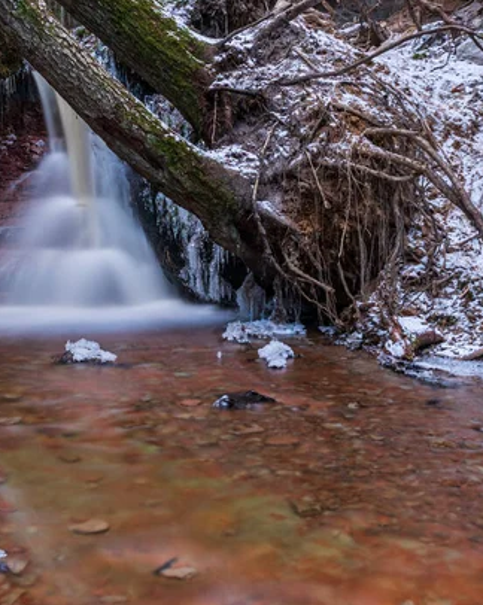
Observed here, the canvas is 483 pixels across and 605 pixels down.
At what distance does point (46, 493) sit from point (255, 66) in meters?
4.75

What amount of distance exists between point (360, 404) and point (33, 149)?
348 inches

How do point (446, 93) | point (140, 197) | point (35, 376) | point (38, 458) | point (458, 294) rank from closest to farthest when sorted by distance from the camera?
point (38, 458) → point (35, 376) → point (458, 294) → point (446, 93) → point (140, 197)

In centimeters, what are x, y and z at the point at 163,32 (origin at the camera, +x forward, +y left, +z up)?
(576, 70, 242)

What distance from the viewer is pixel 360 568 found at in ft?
6.76

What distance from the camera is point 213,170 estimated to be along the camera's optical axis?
18.1 ft

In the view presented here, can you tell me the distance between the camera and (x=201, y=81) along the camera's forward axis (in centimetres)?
597

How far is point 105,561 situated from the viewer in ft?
6.75

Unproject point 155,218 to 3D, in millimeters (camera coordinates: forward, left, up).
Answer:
(8041, 1077, 1056)

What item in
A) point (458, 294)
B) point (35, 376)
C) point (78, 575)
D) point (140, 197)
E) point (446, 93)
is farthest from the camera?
point (140, 197)

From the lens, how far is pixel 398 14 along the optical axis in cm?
904

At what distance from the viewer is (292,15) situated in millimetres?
5784

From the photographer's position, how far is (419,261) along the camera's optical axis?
572cm

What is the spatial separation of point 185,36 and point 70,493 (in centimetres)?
468

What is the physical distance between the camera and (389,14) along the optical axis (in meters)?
9.28

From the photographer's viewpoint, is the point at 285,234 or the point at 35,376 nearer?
the point at 35,376

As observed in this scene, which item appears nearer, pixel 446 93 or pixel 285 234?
pixel 285 234

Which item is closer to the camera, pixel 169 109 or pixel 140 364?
pixel 140 364

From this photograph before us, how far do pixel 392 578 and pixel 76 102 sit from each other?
4495mm

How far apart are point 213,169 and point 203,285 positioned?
2.01 meters

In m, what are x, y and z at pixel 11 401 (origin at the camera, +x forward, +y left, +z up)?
(3.68, 1.34, -0.58)

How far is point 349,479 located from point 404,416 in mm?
909

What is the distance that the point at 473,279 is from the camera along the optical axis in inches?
210
